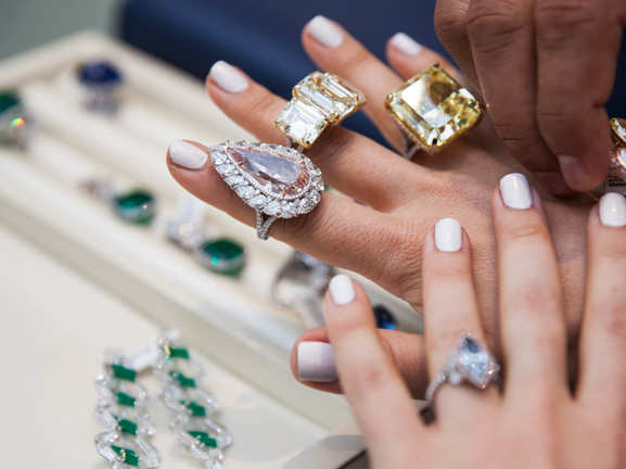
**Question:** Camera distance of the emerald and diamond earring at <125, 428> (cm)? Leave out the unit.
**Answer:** 34.8

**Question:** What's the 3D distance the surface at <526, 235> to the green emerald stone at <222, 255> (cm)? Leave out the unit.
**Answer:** 12.4

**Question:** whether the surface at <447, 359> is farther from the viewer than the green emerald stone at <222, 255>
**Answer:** no

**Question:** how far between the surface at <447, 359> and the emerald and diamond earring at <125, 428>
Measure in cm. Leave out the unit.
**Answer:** 10.3

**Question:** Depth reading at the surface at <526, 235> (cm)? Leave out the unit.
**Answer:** 33.2

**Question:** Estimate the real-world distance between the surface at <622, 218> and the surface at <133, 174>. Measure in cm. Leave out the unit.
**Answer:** 21.0

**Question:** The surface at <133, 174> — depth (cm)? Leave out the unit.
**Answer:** 46.1

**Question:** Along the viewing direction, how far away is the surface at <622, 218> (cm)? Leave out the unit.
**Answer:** 33.4

